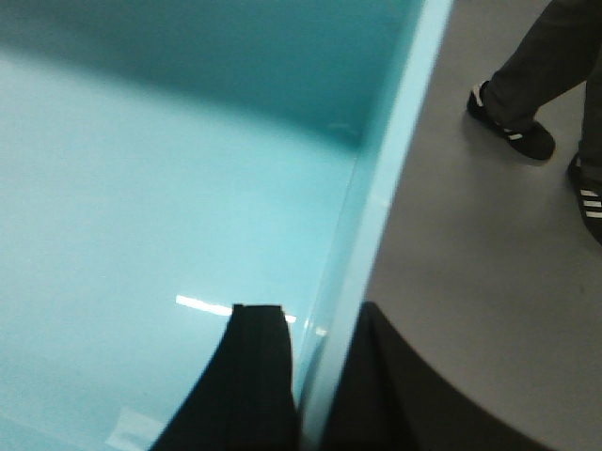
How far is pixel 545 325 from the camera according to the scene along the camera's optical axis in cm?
120.2

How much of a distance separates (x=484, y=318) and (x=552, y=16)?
28.56 inches

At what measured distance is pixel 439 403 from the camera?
72 mm

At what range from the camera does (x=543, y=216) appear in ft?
4.237

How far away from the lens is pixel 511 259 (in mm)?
1245

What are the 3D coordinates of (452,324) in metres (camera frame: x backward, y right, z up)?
(-1.180, 0.385, -0.290)

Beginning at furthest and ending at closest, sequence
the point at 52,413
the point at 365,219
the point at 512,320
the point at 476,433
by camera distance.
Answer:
the point at 512,320 > the point at 52,413 > the point at 365,219 > the point at 476,433

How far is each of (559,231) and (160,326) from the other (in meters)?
1.326

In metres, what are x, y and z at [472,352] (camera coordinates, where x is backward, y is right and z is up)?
(-1.169, 0.430, -0.357)

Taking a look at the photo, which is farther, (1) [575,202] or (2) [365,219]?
(1) [575,202]

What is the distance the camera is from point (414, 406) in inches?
2.81

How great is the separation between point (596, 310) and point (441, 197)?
45.9cm

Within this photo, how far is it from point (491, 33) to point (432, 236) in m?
0.736

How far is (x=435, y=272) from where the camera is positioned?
121.4 centimetres

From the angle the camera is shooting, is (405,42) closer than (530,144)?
Yes

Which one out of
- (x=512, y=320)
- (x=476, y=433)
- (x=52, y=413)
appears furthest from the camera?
(x=512, y=320)

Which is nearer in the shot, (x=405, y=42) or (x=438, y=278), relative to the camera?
(x=405, y=42)

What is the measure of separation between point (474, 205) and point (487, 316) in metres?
0.300

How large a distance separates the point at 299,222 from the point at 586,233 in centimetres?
134.6

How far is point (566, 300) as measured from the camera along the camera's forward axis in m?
1.224

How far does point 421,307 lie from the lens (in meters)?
1.187

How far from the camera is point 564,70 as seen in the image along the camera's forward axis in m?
1.087

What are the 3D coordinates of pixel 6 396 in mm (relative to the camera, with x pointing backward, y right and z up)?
(-187, -118, -75)
